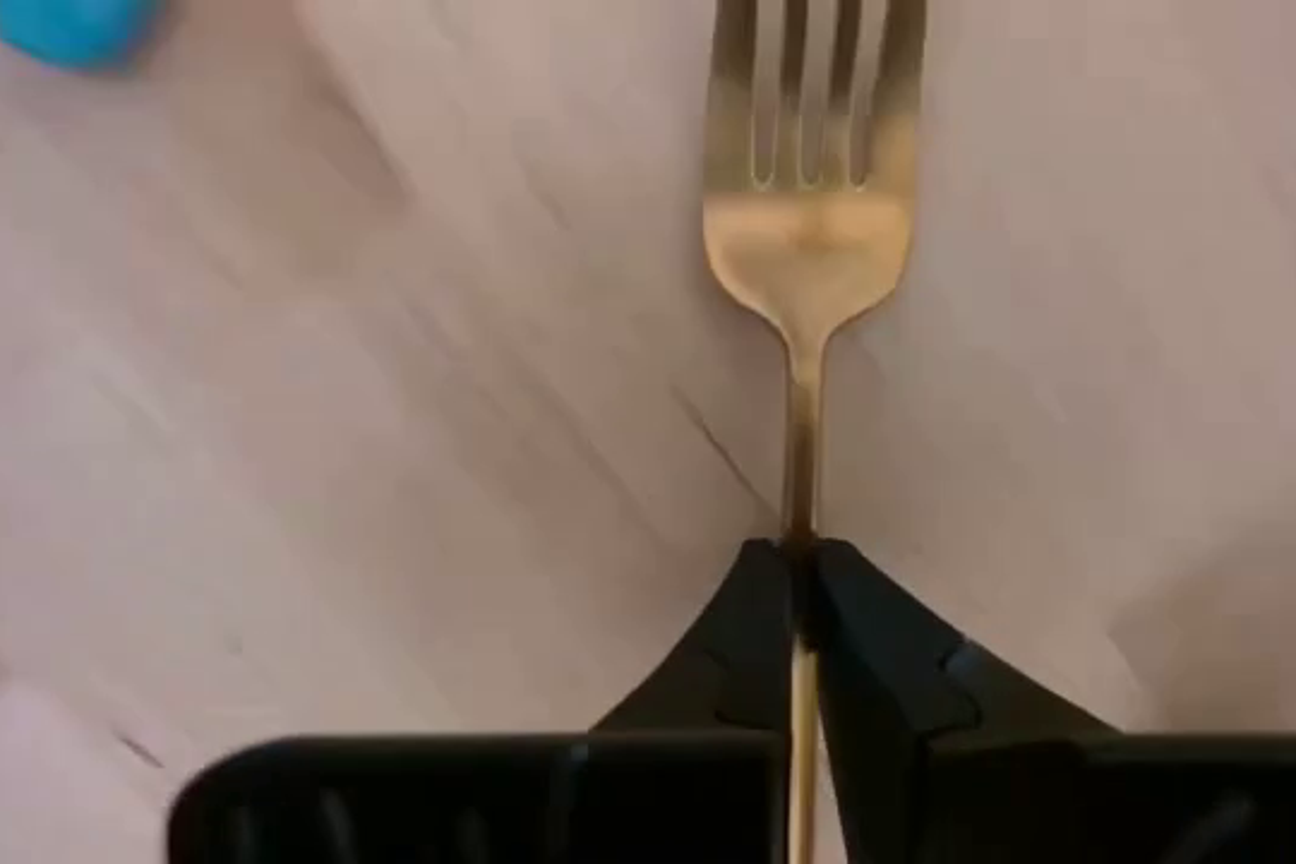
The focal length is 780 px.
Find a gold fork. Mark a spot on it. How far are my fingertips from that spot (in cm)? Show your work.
Where the fingertips would meet: at (810, 568), depth ≈ 10.9 cm
Gold fork: at (819, 58), depth ≈ 9.4 cm
Ahead = object depth - fingertip depth = 9.4 - 10.9 = -1.5 cm
Right of the fingertips ≈ 0.0 cm
Down from the fingertips ≈ -6.4 cm
Distance = sqrt(ahead^2 + right^2 + down^2) = sqrt((-1.5)^2 + 0.0^2 + (-6.4)^2) = 6.6 cm
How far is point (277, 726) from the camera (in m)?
0.12
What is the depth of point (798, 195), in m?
0.10
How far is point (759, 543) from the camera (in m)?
0.10
